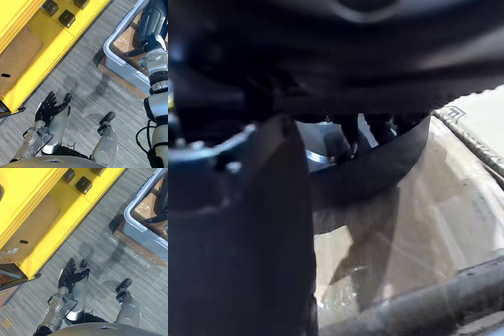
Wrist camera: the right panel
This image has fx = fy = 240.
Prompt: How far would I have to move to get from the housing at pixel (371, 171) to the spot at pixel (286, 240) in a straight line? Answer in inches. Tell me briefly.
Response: Close to 2.5 in.

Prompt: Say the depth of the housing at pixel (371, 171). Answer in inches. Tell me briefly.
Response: Somewhere near 4.6 in.

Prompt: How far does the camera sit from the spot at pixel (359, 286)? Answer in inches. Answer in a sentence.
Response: It's about 3.9 in away.

